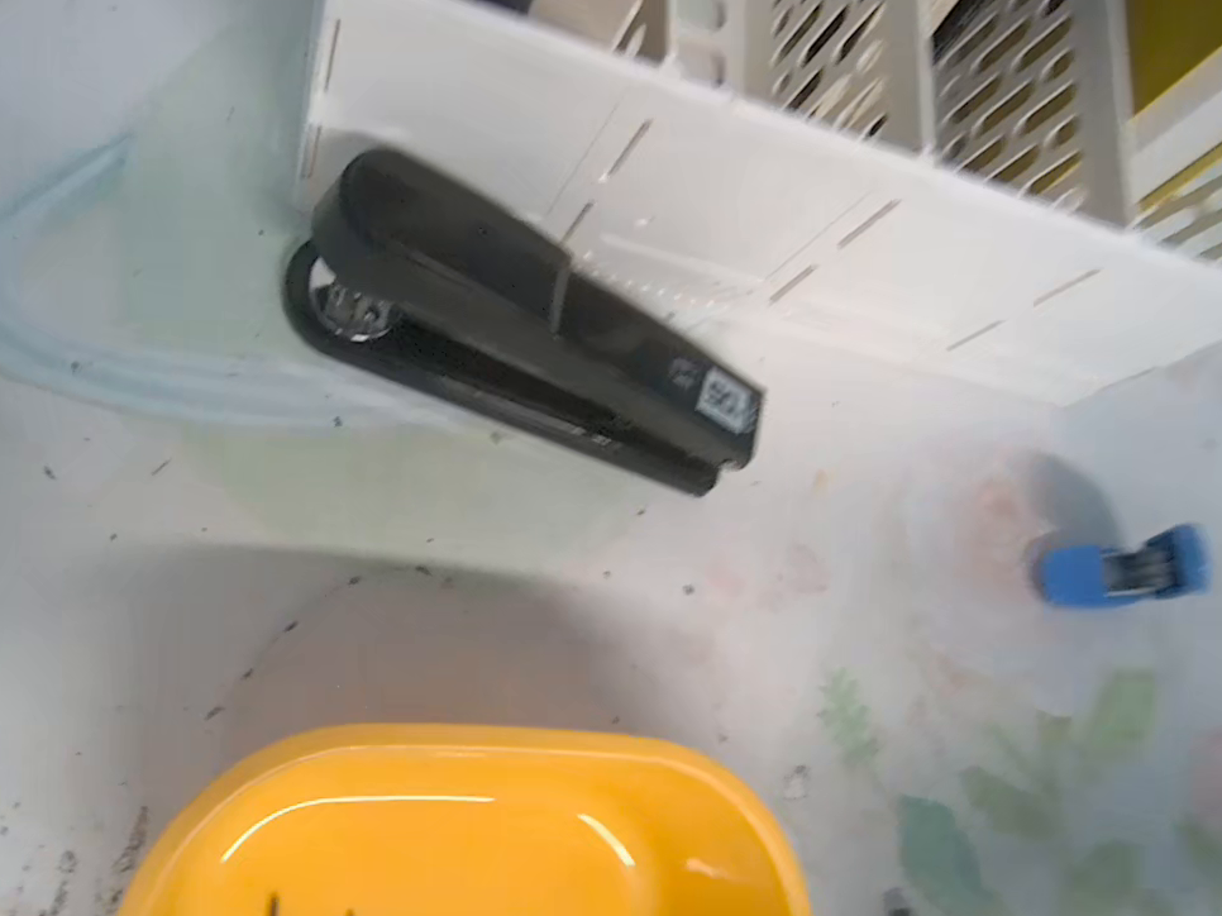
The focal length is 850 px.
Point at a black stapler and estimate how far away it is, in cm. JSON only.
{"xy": [434, 294], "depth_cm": 22.2}
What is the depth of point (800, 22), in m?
0.30
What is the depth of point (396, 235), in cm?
21.3
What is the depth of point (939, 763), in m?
0.32
